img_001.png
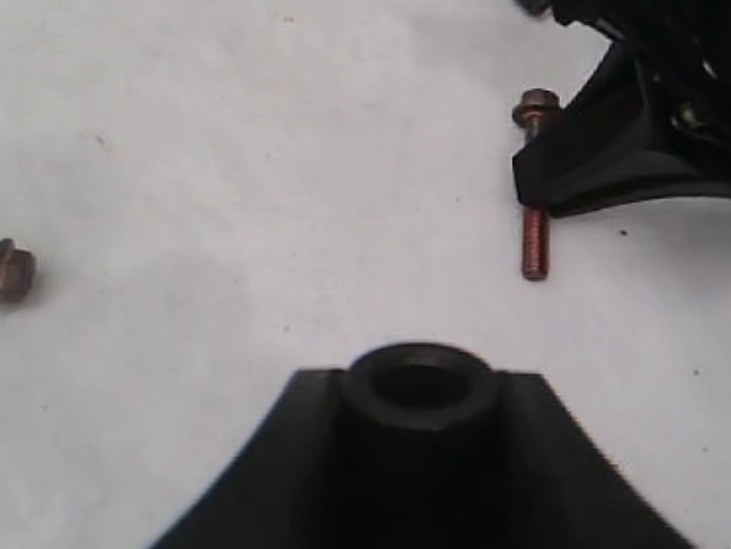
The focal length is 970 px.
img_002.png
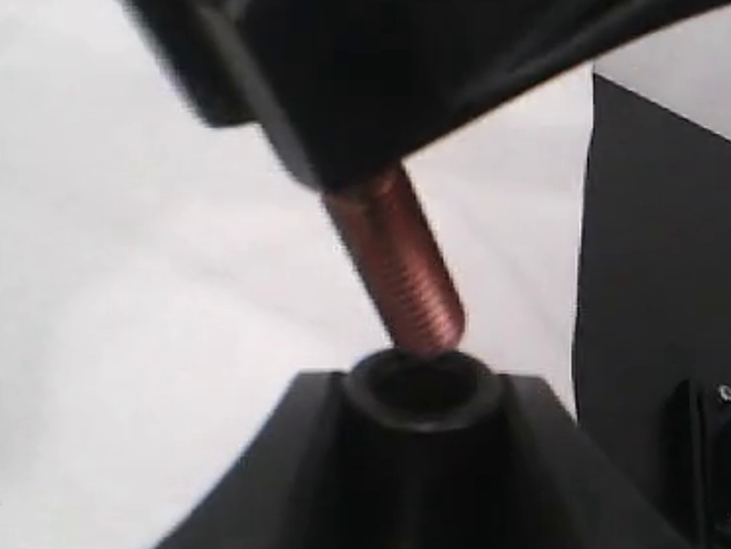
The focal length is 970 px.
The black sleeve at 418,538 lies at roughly 107 mm from the camera.
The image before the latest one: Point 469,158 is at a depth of 348 mm.
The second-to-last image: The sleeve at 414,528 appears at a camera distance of 106 mm.
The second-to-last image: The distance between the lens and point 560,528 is 83 mm.
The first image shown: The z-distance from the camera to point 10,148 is 307 mm.
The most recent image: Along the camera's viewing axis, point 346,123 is 80 mm out.
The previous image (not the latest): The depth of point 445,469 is 102 mm.
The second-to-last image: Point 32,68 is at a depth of 319 mm.
